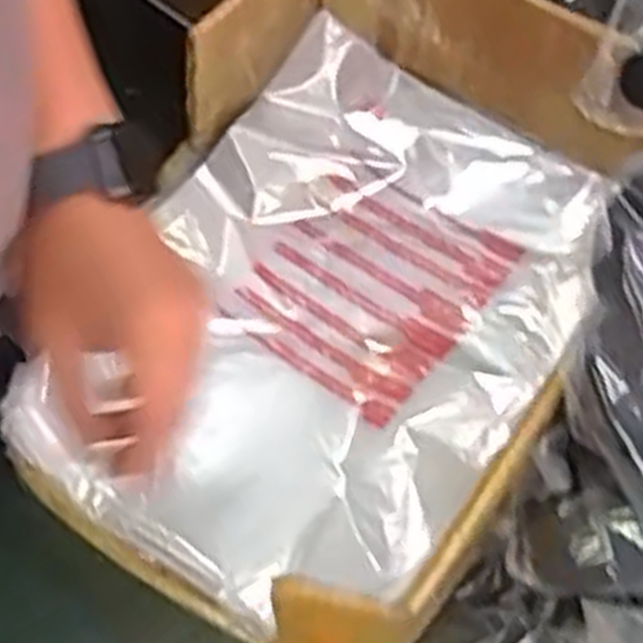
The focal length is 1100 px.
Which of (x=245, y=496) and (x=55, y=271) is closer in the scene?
(x=55, y=271)

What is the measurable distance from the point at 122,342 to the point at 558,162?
0.414 metres

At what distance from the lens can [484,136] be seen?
0.821 meters

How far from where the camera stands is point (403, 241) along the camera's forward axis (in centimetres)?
80.9

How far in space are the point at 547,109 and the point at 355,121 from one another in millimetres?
144

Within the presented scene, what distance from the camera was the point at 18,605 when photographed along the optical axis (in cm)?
74.0

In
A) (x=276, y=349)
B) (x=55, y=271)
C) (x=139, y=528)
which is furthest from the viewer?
(x=276, y=349)

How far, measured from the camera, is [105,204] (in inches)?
20.50

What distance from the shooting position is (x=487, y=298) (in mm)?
778

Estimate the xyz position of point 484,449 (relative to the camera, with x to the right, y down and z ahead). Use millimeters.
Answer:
(109, 86, 740)

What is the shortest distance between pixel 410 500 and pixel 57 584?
252 millimetres

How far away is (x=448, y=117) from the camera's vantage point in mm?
828

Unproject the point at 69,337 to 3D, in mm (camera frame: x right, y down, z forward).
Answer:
(-117, 7, 511)

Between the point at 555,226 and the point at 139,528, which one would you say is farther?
the point at 555,226

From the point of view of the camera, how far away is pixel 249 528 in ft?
2.306

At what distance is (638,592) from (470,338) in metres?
0.212

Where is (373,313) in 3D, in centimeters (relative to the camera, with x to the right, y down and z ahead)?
(3.6, -0.5, 78.7)

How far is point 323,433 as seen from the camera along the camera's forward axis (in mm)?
737

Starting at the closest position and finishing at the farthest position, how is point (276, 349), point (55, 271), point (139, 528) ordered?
point (55, 271) → point (139, 528) → point (276, 349)

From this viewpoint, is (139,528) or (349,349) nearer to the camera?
(139,528)

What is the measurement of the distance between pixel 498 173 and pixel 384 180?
83 millimetres

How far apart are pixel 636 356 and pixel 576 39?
0.278 m

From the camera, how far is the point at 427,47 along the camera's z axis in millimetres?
813
